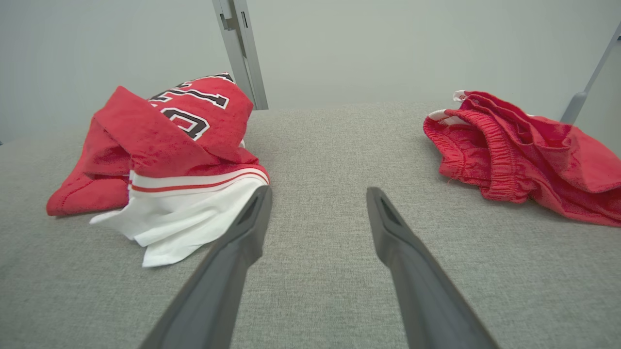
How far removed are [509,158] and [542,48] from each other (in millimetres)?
706

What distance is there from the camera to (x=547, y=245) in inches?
6.77

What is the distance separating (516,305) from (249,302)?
6.80 inches

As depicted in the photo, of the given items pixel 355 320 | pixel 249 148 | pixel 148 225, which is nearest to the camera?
pixel 355 320

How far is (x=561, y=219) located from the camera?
188mm

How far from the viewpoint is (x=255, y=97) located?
0.713 metres

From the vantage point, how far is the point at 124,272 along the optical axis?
7.25 inches

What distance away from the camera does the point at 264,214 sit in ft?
0.313

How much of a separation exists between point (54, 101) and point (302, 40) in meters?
0.824

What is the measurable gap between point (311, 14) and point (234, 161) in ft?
1.718

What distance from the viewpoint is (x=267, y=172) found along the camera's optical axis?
0.261m

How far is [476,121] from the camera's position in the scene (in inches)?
8.30

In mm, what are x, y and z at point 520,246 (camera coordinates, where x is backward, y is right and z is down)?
(-174, 158, 55)

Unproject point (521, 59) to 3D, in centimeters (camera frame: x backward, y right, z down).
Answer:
(-62.8, 57.8, -31.3)

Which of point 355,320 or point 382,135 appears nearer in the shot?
point 355,320

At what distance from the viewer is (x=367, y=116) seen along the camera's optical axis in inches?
14.02

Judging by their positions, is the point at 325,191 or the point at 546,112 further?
the point at 546,112

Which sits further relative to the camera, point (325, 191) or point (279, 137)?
point (279, 137)

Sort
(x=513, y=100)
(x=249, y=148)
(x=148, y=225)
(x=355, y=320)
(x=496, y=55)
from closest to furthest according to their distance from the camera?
(x=355, y=320), (x=148, y=225), (x=249, y=148), (x=496, y=55), (x=513, y=100)

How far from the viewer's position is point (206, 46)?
63.1cm

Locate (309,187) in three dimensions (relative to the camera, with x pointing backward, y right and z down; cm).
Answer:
(-23.8, -0.1, 1.4)

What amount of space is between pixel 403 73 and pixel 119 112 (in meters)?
0.669

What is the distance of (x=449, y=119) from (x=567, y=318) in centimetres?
19.7
